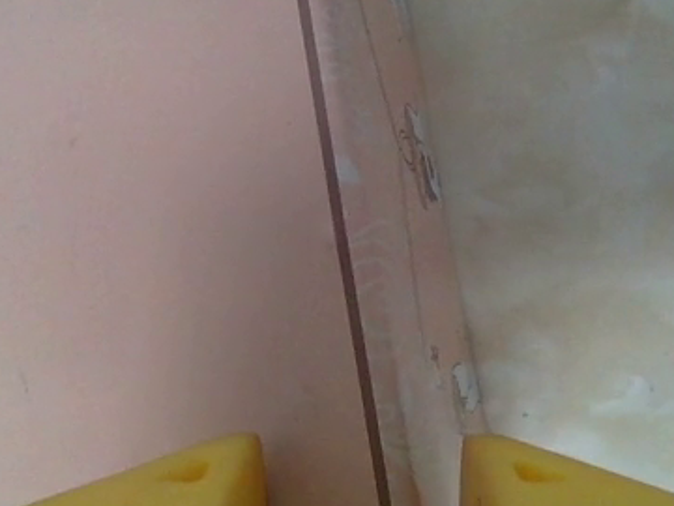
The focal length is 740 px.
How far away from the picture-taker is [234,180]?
0.313 feet

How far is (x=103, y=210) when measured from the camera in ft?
0.33

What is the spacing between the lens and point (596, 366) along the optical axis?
0.17m

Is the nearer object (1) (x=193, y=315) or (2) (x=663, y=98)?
(1) (x=193, y=315)

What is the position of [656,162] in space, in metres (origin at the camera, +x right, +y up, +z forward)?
(0.071, 0.020, 0.161)

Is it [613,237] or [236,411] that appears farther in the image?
[613,237]

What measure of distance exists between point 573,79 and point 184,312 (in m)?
0.11

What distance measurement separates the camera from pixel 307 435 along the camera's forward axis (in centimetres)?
9.3

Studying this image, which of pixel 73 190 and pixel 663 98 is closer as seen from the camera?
pixel 73 190

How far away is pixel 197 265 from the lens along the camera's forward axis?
97 millimetres

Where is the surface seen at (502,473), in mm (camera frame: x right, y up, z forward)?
(18, -23, 80)

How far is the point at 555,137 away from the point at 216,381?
105 millimetres

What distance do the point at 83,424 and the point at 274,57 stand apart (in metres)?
0.06

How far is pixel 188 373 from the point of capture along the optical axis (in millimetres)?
98

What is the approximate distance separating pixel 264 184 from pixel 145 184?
17mm

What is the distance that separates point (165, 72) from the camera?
9.7 centimetres

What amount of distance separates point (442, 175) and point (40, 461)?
0.11 metres

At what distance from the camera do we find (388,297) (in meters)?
0.09

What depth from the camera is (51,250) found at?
0.339ft

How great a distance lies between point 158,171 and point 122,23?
0.02 metres

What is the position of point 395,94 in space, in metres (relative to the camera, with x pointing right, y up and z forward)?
(0.011, 0.028, 0.130)
